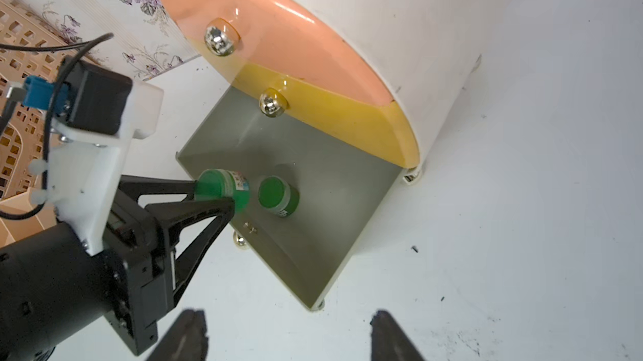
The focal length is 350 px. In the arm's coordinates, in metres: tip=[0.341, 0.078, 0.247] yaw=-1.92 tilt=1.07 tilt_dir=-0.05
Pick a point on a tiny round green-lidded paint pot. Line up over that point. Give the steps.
Tiny round green-lidded paint pot: pixel (279, 197)
Spot straight below the gripper: (422, 344)
Offset right in the picture ~ -0.104 m
Offset up in the picture ~ 0.119 m
Picture right, in the arm's axes = (cos(yaw), sin(yaw)) = (cos(-1.92), sin(-1.92)) = (-0.342, -0.940)
Picture up, in the arm's axes = (-sin(yaw), cos(yaw)) = (0.940, -0.342)
Move = offset right * picture right + offset up * picture up = -0.104 * (-0.342, -0.940) + 0.119 * (0.940, -0.342) = (0.147, 0.057) m
New position = tip + move = (0.341, 0.078) + (0.147, 0.057) = (0.488, 0.135) m
Distance to move = sqrt(0.147**2 + 0.057**2) = 0.158 m
Lined up before the move (within 0.02 m)? 0.158 >= 0.02, so no
